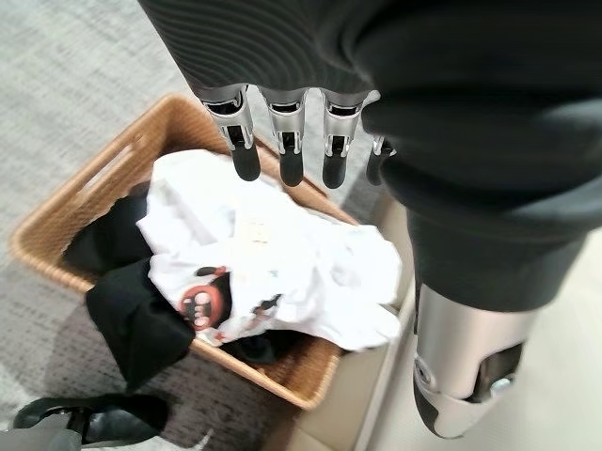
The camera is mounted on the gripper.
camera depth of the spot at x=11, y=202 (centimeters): 48.8
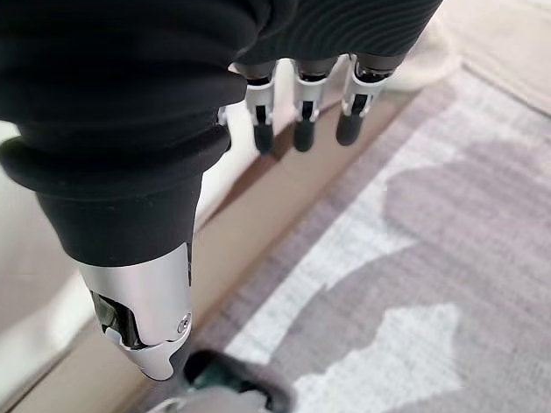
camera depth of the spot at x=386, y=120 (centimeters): 49.1
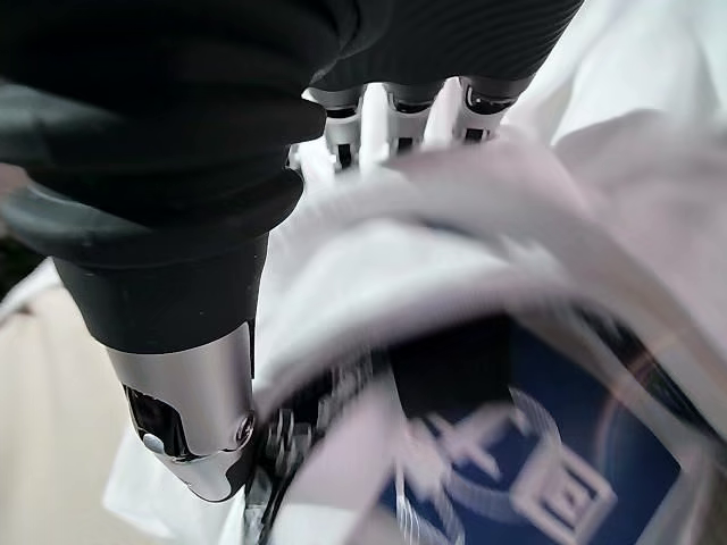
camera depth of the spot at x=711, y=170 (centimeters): 11.8
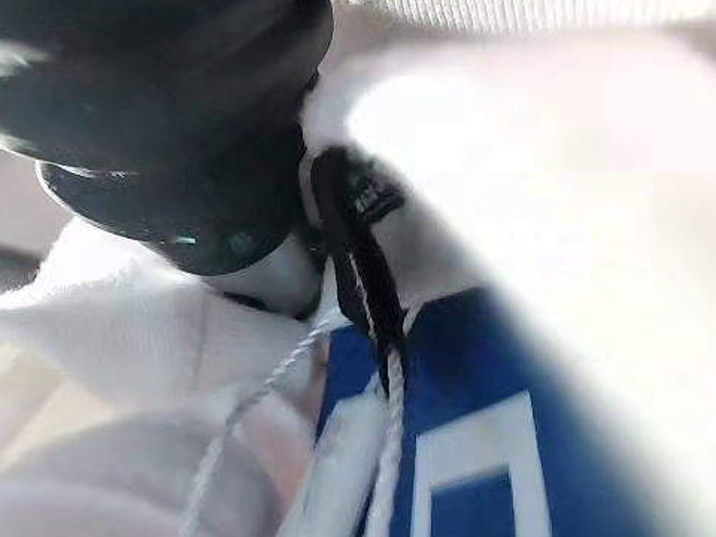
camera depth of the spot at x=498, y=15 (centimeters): 7.4
